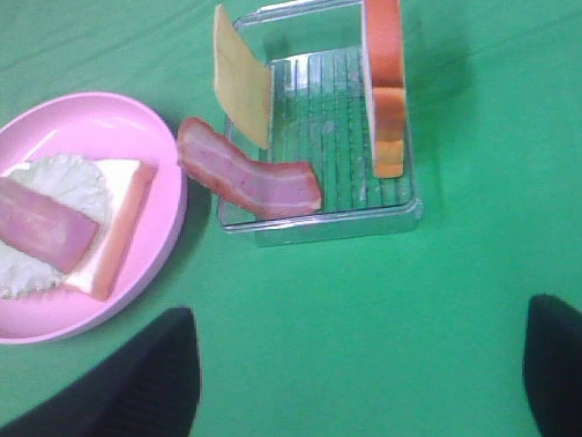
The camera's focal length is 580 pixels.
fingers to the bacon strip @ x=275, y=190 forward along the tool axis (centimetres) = 29
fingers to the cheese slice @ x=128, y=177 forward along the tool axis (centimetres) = 32
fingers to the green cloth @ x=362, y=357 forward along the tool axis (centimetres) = 21
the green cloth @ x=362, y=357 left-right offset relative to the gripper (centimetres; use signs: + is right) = 1
